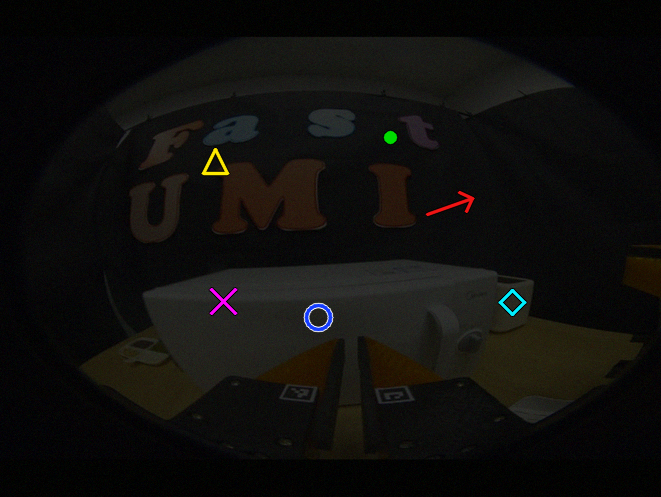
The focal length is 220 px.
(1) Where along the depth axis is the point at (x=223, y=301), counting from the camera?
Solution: Maybe 19.0 cm.
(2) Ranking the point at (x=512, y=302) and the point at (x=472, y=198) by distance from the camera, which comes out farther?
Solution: The more distant is the point at (x=472, y=198).
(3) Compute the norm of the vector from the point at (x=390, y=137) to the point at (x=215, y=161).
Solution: Roughly 66.9 cm in a straight line.
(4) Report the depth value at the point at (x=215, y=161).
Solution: 69.1 cm, roughly.
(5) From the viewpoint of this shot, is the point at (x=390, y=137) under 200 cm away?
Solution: yep
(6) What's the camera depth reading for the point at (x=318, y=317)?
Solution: Depth: 19.8 cm.
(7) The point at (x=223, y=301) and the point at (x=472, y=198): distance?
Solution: About 80.3 cm.
